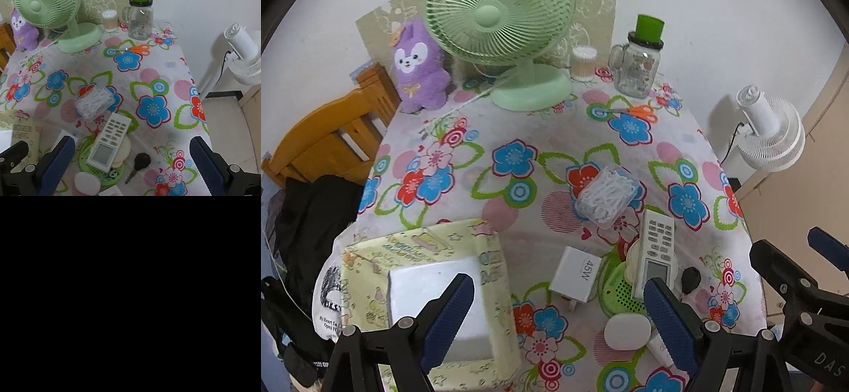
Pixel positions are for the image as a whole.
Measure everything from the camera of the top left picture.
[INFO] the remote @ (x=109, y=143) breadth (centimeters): 4.8
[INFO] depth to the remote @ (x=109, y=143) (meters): 0.258
